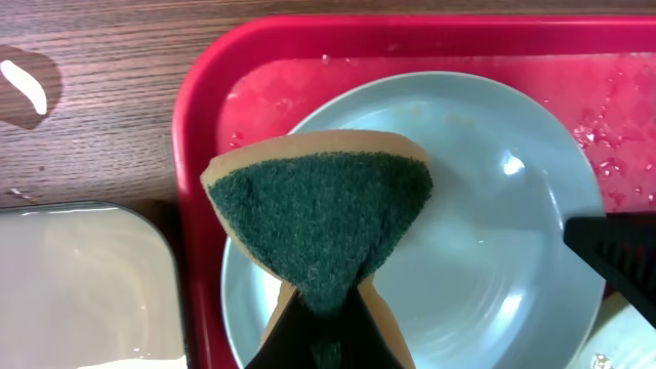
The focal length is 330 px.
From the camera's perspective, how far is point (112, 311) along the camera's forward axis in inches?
5.86

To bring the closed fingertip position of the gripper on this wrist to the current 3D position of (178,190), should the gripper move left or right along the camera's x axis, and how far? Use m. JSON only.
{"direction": "left", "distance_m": 0.060}

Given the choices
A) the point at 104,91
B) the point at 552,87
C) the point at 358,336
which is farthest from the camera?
the point at 552,87

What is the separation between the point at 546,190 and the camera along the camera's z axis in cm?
16.8

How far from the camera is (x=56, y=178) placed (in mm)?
142

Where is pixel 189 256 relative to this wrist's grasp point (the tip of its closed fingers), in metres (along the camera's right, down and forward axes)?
(-0.057, -0.004, 0.043)

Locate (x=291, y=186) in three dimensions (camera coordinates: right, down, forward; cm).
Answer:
(-0.8, 0.0, 7.4)

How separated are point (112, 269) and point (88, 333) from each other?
3.3 centimetres

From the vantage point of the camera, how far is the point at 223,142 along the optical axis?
0.147 metres

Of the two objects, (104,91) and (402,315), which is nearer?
(104,91)

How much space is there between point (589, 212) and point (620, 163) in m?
0.047

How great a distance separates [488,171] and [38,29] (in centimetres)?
20.8

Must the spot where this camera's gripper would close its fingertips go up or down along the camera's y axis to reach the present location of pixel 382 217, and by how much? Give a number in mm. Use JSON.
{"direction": "up", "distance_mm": 26}

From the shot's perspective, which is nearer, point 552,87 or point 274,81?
point 274,81

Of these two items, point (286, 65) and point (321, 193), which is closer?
point (321, 193)

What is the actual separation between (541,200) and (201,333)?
0.175m

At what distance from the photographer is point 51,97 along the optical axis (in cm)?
13.8

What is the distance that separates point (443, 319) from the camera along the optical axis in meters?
0.175

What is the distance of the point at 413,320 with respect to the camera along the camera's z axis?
0.565 ft

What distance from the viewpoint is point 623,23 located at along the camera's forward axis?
157 mm

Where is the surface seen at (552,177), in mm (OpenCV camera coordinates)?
(112, -4, 165)

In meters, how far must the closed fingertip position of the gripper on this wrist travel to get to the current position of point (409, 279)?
0.085

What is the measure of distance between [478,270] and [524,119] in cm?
7.8

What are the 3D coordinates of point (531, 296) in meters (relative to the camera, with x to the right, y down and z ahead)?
(0.111, 0.061, 0.180)

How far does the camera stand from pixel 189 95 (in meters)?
0.130

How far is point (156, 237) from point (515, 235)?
17.6cm

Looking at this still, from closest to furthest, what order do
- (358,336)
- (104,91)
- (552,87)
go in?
(358,336) < (104,91) < (552,87)
